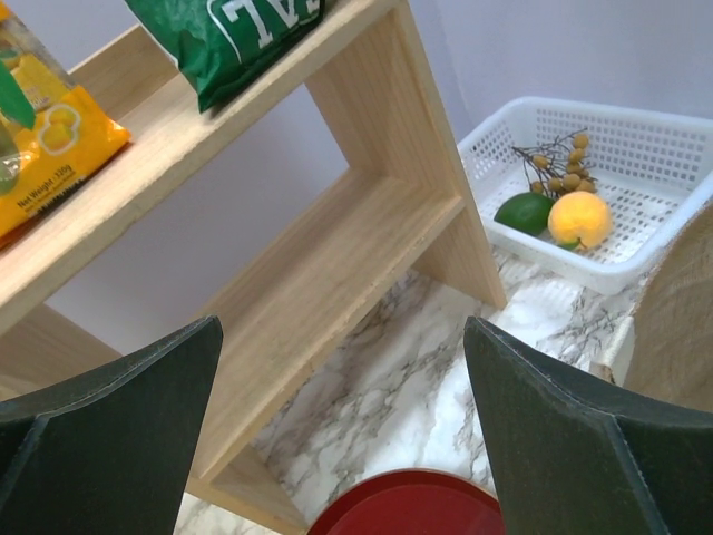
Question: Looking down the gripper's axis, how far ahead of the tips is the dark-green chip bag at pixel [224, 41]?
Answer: around 21.5 cm

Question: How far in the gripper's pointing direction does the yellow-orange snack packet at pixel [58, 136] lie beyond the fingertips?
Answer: around 17.9 cm

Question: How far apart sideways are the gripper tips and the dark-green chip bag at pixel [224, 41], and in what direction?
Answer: 8.1 cm to the left

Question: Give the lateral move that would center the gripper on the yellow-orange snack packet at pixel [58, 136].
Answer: 19.9 cm to the left

